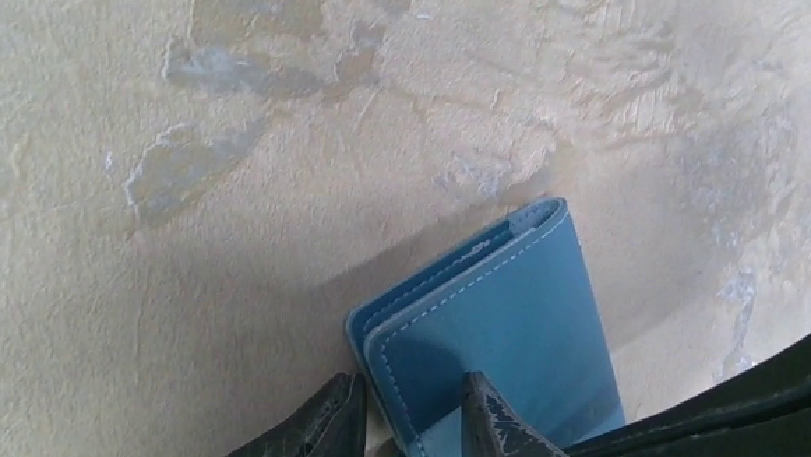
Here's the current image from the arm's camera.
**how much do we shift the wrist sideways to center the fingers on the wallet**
0.8 inches to the right.

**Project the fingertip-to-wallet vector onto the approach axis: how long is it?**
Roughly 0.7 inches.

